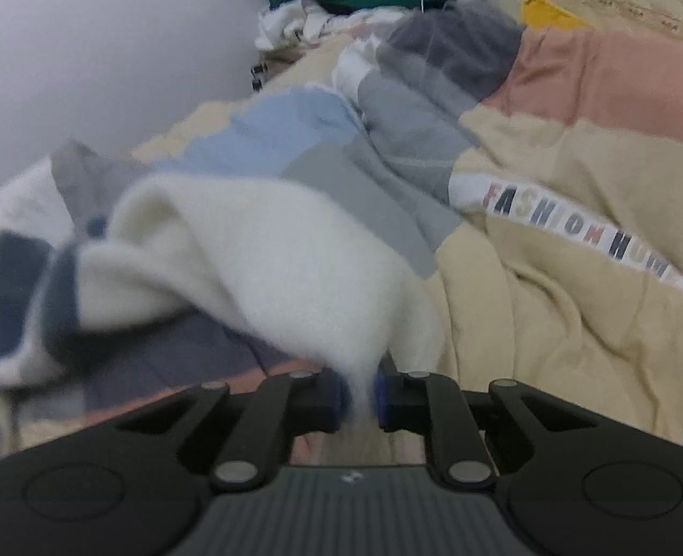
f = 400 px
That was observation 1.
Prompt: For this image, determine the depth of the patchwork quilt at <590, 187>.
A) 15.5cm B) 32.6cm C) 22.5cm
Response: C)

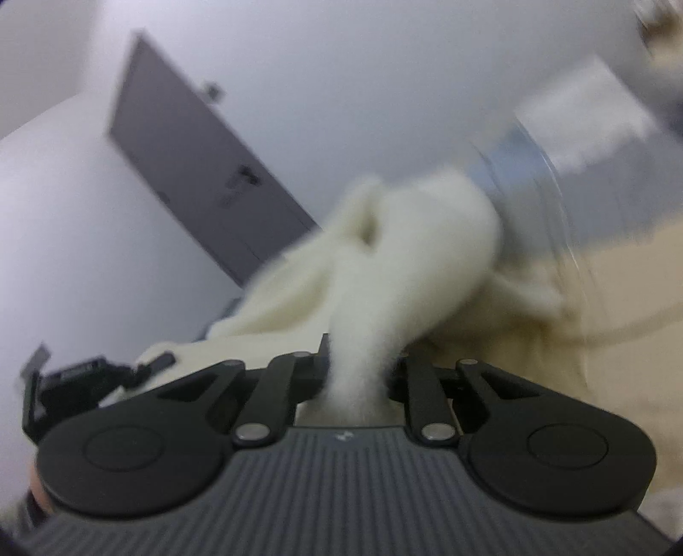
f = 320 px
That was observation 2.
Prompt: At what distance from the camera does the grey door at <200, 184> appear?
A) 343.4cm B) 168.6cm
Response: B)

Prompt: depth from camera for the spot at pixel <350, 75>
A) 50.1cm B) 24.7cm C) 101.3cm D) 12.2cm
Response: C)

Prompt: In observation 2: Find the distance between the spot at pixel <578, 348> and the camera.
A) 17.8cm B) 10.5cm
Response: A)

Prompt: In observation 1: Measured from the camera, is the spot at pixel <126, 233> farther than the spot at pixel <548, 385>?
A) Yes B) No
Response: A)

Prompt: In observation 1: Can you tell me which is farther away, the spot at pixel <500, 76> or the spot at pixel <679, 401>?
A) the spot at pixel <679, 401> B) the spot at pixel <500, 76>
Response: B)

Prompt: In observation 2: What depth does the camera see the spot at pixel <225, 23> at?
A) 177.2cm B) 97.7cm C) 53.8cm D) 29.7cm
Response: B)

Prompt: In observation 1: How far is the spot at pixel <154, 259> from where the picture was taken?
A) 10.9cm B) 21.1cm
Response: B)

